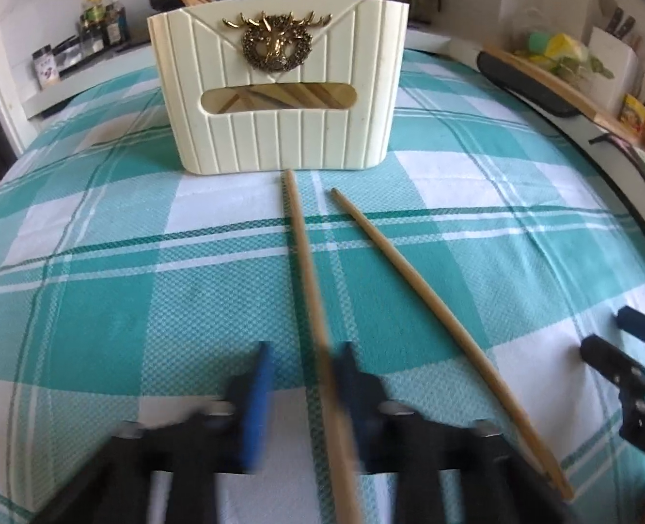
Using depth, how far is point (537,304) from the cream ribbed utensil holder at (279,86)?
approx 20.4 cm
If I'm looking through this camera, how far away is point (342,212)?
Maybe 18.3 cm.
What's the range from the camera to the cream ribbed utensil holder at (279,86)?
Depth: 15.9 cm.
How far does point (537,304) lie from the point of view of this shot?
Its depth is about 14.7 cm.
I need to know if point (433,433) is closer than 15 cm to the camera.
yes
